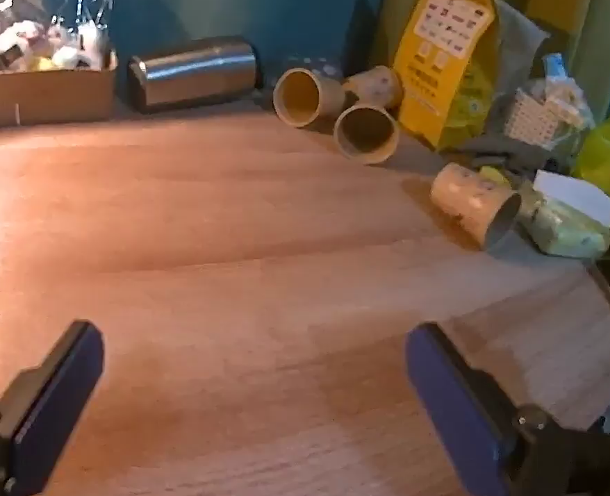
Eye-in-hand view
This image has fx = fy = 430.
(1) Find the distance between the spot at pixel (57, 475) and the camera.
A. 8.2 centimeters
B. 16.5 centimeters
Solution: B. 16.5 centimeters
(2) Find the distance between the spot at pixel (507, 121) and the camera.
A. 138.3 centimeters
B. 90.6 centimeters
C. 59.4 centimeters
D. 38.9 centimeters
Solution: C. 59.4 centimeters
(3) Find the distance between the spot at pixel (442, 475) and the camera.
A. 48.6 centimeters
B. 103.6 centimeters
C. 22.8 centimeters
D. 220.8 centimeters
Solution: C. 22.8 centimeters
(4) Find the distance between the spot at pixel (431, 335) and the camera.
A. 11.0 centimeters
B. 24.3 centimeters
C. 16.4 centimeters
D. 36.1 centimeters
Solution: A. 11.0 centimeters
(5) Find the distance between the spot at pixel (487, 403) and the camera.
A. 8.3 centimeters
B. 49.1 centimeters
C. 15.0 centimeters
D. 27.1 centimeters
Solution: A. 8.3 centimeters
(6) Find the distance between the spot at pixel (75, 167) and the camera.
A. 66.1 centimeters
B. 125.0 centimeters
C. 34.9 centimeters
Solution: C. 34.9 centimeters
